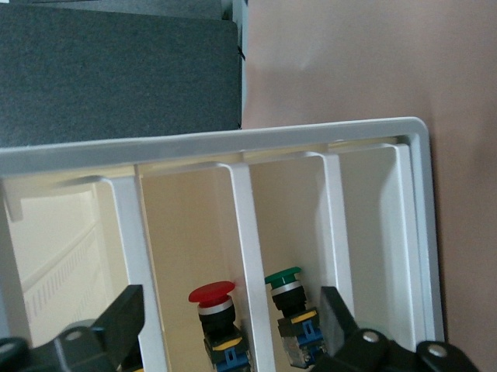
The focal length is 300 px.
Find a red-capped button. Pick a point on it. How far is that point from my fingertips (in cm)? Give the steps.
Where the fingertips would meet: pixel (232, 302), depth: about 16.4 cm
Red-capped button: pixel (212, 298), depth: about 23.4 cm
Forward = object depth - fingertip depth = 23.4 - 16.4 = 7.0 cm
Right of the fingertips: about -2.0 cm
Down from the fingertips: about 2.3 cm
Straight-line distance = sqrt(forward^2 + right^2 + down^2) = sqrt(7.0^2 + (-2.0)^2 + 2.3^2) = 7.6 cm
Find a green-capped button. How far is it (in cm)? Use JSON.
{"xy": [283, 278], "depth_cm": 26.7}
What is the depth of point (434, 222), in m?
0.235
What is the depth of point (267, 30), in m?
0.479
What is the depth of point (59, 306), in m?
0.228
